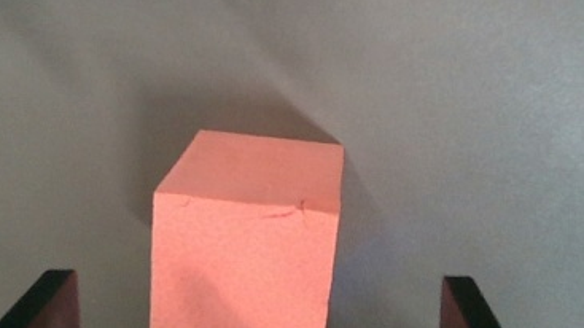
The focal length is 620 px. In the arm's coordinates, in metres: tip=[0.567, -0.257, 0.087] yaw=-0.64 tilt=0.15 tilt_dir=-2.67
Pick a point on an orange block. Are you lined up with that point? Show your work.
Orange block: pixel (247, 209)
Where the gripper would land: (273, 247)
Gap right in the image ≈ -0.007 m
Gap up in the image ≈ 0.013 m
Image right, in the arm's axes = (cos(yaw), sin(yaw)) = (cos(-0.64), sin(-0.64)) = (0.802, -0.597)
Image up, in the arm's axes = (-sin(yaw), cos(yaw)) = (0.597, 0.802)
Move = gap right × image right + gap up × image up = -0.007 × (0.802, -0.597) + 0.013 × (0.597, 0.802) = (0.002, 0.015) m
New position = tip + move = (0.567, -0.257) + (0.002, 0.015) = (0.569, -0.242) m
Distance to move = √(0.002² + 0.015²) = 0.015 m
Lined up (within 0.02 m)? 0.015 < 0.02, so yes
